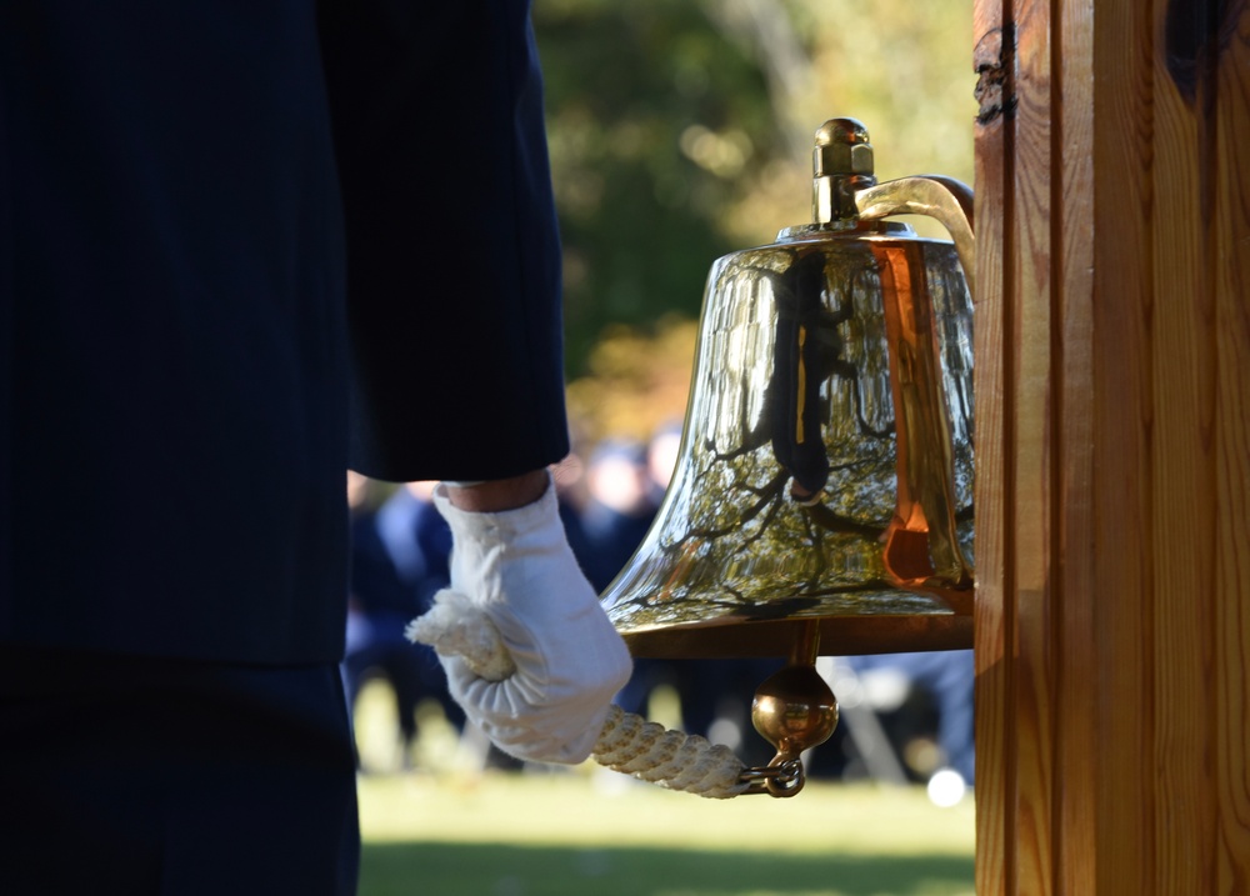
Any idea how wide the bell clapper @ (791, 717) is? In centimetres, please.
4.0 centimetres.
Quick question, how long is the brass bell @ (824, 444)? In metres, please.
0.307 metres.
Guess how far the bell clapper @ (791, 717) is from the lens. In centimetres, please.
139.1 centimetres.
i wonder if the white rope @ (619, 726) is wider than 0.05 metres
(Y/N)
N.
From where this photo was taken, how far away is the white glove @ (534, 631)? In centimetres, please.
116.8 centimetres.
